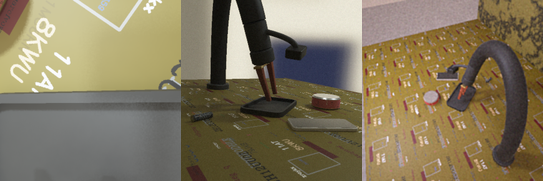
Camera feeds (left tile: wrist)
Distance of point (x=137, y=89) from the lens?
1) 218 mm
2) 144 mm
2
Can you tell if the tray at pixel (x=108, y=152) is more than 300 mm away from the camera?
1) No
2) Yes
1
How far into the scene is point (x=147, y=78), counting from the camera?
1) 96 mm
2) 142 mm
2
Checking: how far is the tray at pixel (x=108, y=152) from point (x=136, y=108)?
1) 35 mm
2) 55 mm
1
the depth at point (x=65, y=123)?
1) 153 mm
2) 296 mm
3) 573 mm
1
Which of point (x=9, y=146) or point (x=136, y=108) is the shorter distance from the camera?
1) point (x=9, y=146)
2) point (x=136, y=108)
2
